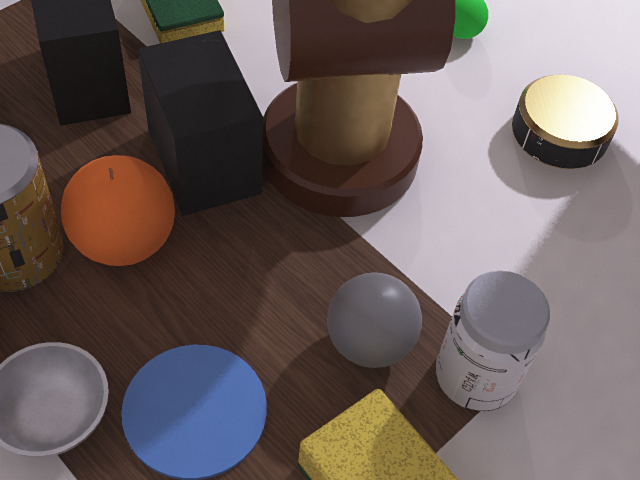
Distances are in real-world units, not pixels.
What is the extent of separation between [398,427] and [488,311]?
9.6cm

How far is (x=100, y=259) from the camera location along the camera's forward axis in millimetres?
653

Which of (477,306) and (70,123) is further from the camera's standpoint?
(70,123)

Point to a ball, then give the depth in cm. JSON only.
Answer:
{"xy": [374, 320], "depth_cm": 60.3}

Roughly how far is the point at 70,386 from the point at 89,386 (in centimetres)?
1.5

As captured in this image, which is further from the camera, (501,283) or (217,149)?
(217,149)

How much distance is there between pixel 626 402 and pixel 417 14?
31.2 centimetres

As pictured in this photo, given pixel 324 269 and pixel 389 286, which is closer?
pixel 389 286

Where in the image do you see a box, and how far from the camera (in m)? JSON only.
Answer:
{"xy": [202, 121], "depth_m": 0.653}

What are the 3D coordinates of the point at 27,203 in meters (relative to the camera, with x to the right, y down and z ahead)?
(-0.196, -0.024, 0.605)

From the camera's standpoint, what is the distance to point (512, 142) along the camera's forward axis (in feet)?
2.582

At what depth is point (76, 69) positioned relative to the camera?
721 millimetres

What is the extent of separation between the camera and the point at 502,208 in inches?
29.30

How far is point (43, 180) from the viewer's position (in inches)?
24.51

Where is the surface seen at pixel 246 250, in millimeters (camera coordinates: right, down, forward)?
(-57, 8, 704)

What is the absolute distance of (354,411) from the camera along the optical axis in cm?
59.1

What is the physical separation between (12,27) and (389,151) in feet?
1.229

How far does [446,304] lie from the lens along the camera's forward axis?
2.255 feet

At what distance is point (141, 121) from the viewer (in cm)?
77.4
